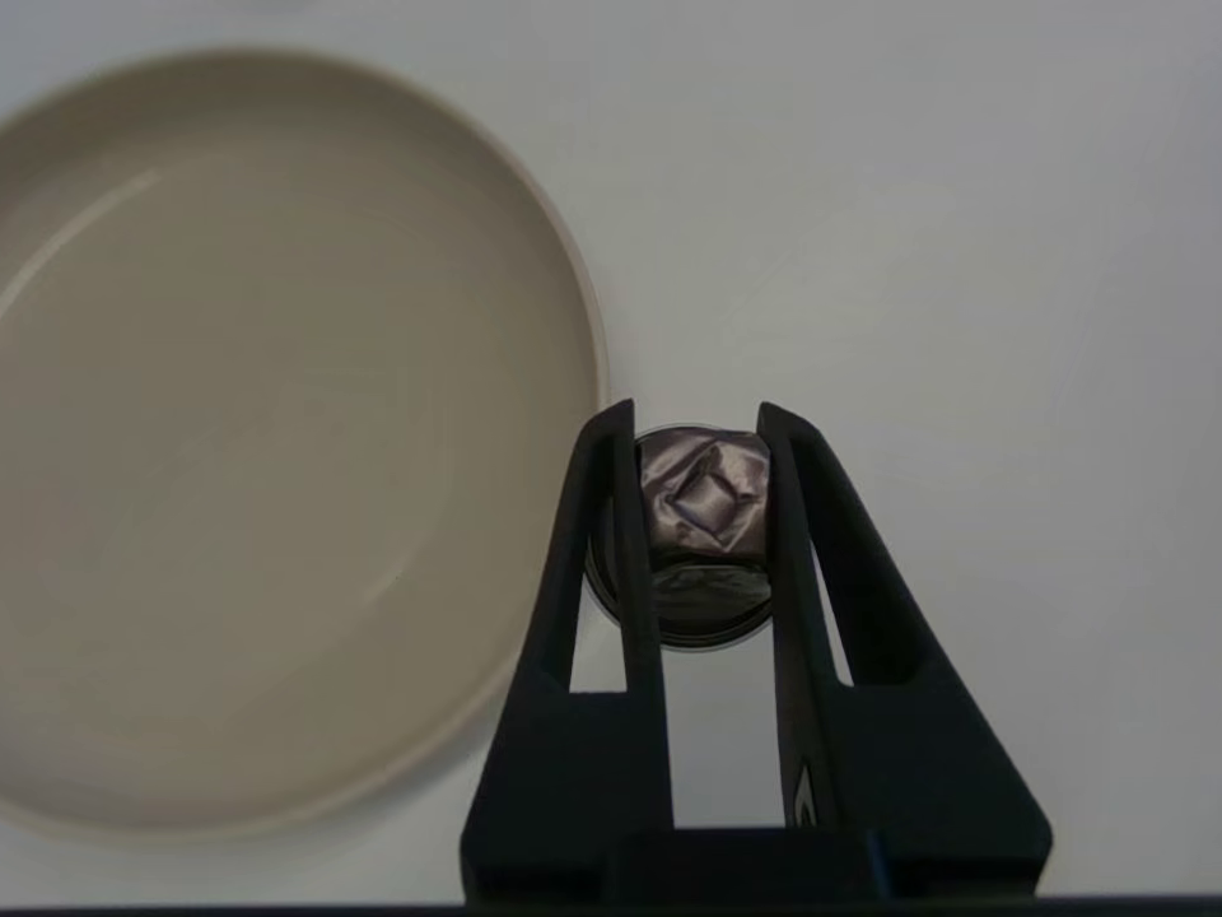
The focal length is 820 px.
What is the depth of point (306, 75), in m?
0.237
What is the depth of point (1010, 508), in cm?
23.1
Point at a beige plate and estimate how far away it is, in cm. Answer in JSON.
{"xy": [208, 386], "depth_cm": 23.9}
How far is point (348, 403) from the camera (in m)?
0.237
